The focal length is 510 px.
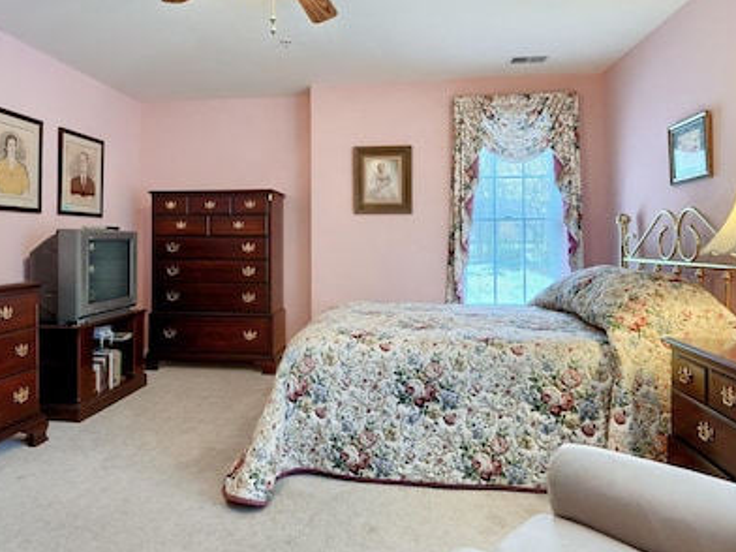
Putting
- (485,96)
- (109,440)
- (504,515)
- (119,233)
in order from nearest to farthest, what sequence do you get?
(504,515) → (109,440) → (119,233) → (485,96)

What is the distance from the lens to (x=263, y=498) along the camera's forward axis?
7.42 feet

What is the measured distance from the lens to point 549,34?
135 inches

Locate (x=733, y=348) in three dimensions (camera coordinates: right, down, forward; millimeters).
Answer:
(1384, 263, 2122)

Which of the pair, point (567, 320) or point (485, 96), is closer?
point (567, 320)

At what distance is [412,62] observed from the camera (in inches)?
154

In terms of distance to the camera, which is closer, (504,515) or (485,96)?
(504,515)

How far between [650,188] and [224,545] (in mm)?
3369

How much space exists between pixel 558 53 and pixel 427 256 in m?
1.88

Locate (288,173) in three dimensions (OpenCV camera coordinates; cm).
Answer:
(-79, -100, 481)

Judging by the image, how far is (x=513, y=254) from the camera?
14.7ft

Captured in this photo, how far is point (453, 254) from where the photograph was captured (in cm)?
441

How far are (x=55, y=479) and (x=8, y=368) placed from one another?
662 mm

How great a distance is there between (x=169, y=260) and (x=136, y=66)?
164 centimetres

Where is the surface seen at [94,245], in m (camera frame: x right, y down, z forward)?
(-1.93, -0.22, 3.40)

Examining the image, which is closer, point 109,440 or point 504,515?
point 504,515

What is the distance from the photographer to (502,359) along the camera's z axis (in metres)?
2.51

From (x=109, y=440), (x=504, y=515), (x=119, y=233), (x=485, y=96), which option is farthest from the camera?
(x=485, y=96)

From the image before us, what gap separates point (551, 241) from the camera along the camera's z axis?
4.46 metres

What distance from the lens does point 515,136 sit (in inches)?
171

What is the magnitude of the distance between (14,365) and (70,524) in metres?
1.06

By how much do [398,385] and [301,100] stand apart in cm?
321

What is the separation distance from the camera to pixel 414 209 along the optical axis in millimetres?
4515
